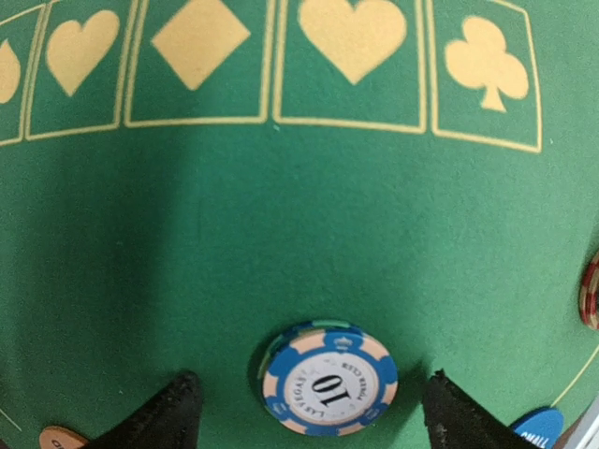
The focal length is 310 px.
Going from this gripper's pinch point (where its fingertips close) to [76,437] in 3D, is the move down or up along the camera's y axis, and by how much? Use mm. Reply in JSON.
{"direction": "down", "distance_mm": 39}

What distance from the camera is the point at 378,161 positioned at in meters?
0.084

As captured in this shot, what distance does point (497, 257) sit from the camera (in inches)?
3.56

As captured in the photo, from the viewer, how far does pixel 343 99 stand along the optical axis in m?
0.081

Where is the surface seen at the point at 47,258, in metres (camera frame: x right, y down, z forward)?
(-0.091, 0.009, 0.084)

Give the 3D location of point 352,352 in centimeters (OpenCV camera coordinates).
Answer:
(1.2, 3.3, 8.2)

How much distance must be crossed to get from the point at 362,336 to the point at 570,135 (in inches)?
4.11

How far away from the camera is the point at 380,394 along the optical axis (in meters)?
0.085

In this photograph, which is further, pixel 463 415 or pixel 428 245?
pixel 428 245

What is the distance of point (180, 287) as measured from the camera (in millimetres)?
88

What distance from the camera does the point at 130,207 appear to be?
3.27 inches

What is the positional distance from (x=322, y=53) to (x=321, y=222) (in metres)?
0.048

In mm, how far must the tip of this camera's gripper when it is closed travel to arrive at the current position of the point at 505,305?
73

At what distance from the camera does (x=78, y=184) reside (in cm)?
8.1

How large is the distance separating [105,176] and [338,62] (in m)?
0.076

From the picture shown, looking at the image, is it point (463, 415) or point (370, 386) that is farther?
point (370, 386)

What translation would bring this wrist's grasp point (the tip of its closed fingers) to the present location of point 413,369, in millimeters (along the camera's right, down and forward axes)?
(34, -7, 2)

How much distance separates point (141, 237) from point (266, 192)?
40 millimetres

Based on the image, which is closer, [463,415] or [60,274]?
[463,415]

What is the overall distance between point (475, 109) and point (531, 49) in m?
0.039

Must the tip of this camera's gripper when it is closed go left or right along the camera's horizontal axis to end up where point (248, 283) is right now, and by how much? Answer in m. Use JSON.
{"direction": "left", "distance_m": 0.018}

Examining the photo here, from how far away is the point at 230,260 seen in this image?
0.285 feet

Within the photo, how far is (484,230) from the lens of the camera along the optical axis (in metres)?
0.089

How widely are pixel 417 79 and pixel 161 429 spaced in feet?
0.393

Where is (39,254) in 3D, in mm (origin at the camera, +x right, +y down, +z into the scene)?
(-95, 8, 84)
